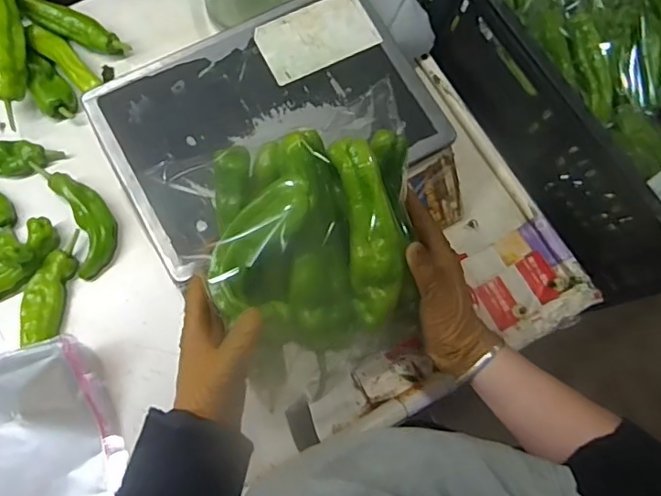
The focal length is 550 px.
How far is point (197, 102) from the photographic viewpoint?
0.571 metres

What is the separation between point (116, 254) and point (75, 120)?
177 mm

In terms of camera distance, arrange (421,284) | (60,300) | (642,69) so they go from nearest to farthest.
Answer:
(421,284)
(60,300)
(642,69)

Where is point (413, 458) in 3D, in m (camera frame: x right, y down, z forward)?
(0.052, 0.131, 0.347)

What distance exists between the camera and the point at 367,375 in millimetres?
620

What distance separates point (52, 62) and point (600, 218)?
0.665m

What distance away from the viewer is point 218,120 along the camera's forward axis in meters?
0.569

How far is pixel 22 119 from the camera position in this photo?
25.10 inches

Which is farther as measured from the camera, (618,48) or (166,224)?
(618,48)

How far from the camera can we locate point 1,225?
0.600 metres

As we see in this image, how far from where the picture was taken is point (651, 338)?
4.884ft

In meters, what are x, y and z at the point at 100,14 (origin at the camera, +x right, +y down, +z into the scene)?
(-0.297, -0.301, 0.693)

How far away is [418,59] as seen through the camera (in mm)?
712

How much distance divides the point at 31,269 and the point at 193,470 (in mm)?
352

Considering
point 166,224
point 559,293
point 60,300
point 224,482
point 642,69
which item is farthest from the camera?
point 642,69

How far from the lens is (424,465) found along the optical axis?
1.101ft

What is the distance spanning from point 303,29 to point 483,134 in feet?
0.829

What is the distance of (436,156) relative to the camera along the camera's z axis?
60.8 cm

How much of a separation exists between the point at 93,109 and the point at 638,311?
1.427 m

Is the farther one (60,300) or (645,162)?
(645,162)

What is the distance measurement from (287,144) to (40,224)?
34.7 centimetres

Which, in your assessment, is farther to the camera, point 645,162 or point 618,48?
point 618,48

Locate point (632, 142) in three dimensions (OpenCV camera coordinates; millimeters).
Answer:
(361, -127, 683)
